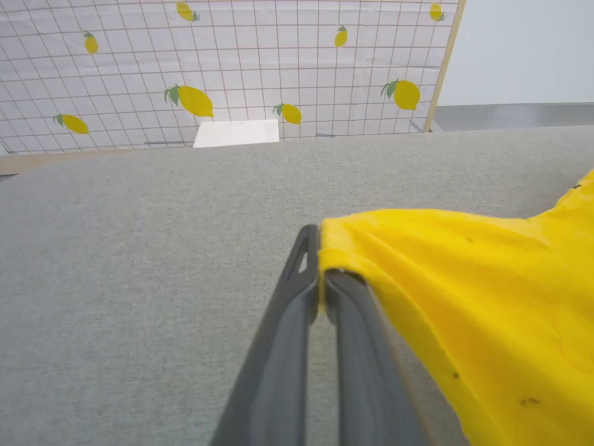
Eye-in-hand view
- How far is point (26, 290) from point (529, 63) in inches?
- 55.1 inches
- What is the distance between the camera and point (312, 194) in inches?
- 11.6 inches
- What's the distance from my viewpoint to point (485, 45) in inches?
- 36.0 inches
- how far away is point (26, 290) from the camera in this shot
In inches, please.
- 9.3 inches
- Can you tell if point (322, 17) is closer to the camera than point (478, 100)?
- Yep
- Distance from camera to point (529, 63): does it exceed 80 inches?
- Nope
